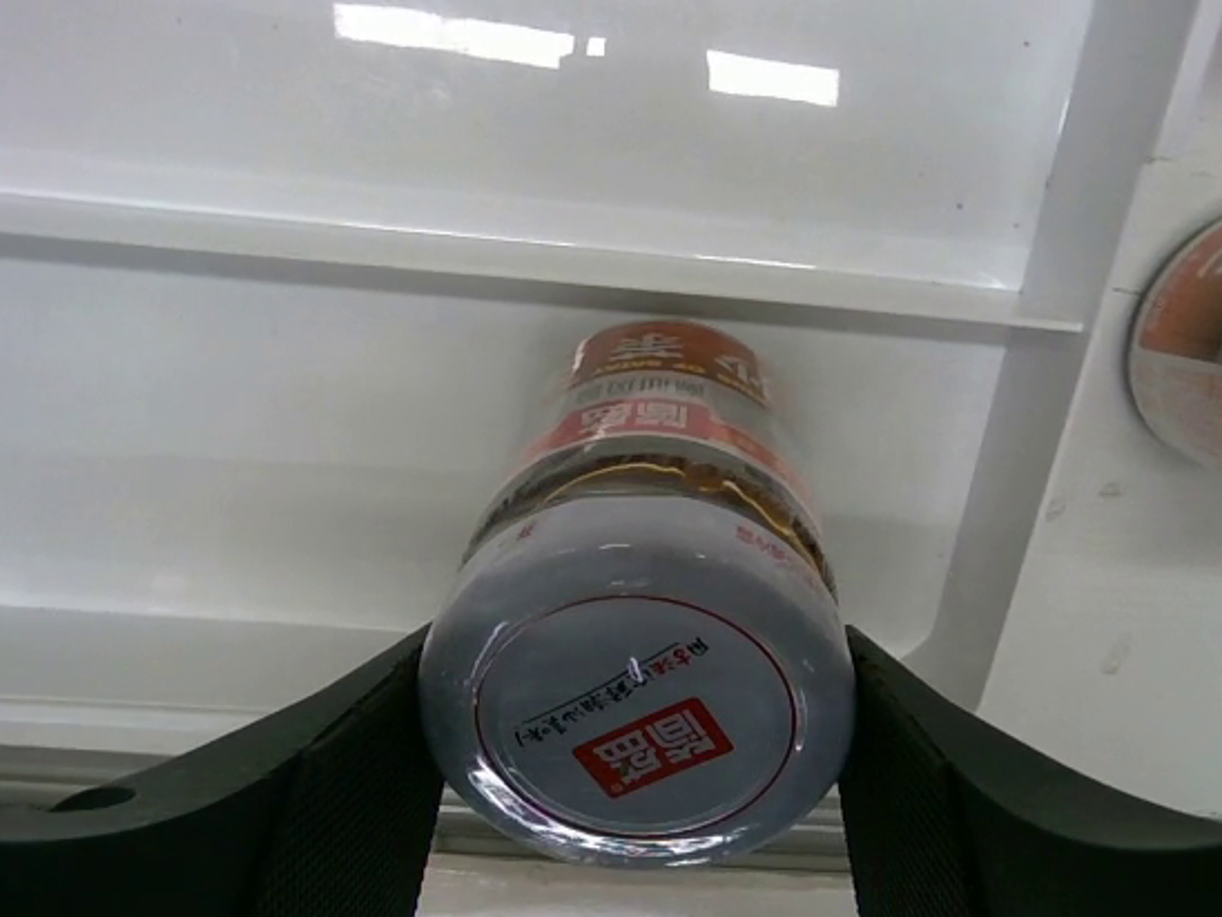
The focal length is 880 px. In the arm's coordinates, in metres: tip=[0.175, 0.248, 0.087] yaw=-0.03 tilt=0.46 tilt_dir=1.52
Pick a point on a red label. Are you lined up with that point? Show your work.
Red label: at (679, 737)
Where the gripper would land: (645, 646)
Gap right in the image ≈ 0.006 m
Gap up in the image ≈ 0.005 m (measured parallel to the ground, though from here the point appears below the landing spot)
Image right, in the arm's axes = (cos(yaw), sin(yaw)) = (cos(-0.03), sin(-0.03)) = (1.000, -0.030)
Image up, in the arm's axes = (-sin(yaw), cos(yaw)) = (0.030, 1.000)
Move = gap right · image right + gap up · image up = 0.006 · (1.000, -0.030) + 0.005 · (0.030, 1.000) = (0.006, 0.005) m
New position = tip + move = (0.175, 0.248) + (0.006, 0.005) = (0.181, 0.253) m
Length of the move = √(0.006² + 0.005²) = 0.008 m
Lined up (within 0.02 m)? 0.008 < 0.02, so yes
